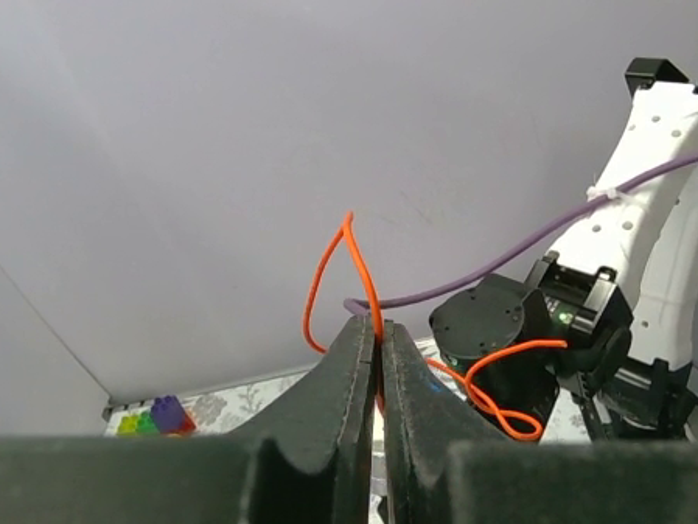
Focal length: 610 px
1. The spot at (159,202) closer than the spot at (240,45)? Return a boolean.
False
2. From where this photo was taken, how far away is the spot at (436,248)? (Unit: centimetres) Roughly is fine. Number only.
85
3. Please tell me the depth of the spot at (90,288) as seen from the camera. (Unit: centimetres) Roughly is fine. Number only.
90
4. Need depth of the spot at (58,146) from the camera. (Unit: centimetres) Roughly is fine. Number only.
77
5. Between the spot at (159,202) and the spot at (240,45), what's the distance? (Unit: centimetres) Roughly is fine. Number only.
24
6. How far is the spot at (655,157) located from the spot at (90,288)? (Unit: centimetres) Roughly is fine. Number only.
77
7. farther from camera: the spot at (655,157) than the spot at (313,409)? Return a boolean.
True
